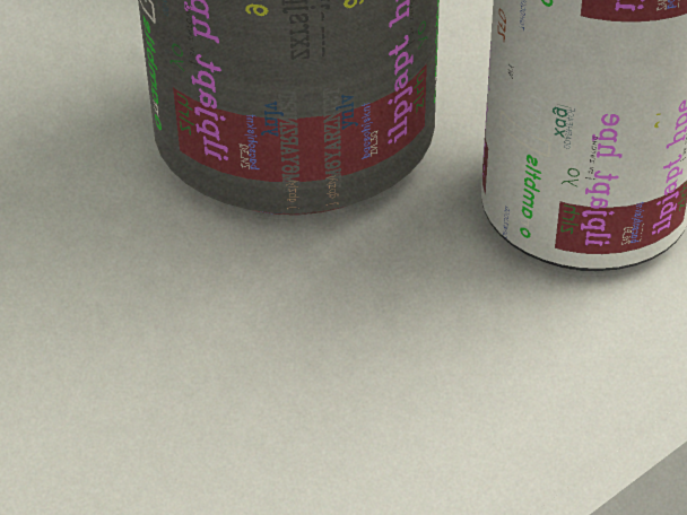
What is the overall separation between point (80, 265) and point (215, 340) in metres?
0.043

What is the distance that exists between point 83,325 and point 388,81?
0.092 metres

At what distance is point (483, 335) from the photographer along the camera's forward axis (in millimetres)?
371

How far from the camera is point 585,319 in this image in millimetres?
375

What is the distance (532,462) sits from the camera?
0.344 metres

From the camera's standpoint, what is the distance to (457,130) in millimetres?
427

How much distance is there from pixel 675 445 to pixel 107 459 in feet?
0.407

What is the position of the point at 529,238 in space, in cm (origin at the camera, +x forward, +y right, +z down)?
(38.1, 4.5, -0.5)

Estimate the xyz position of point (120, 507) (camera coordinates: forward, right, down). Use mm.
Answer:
(337, -47, 53)

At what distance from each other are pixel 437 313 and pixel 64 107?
127mm

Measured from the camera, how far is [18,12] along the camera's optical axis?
46.8 centimetres

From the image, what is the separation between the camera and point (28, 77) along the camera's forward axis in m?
0.446

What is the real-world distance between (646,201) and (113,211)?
134 mm

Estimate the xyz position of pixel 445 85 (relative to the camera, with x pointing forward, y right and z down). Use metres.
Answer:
(0.441, 0.029, -0.048)

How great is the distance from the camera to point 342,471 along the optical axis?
343 millimetres

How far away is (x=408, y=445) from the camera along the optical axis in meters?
0.348

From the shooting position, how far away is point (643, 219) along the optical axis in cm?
37.2
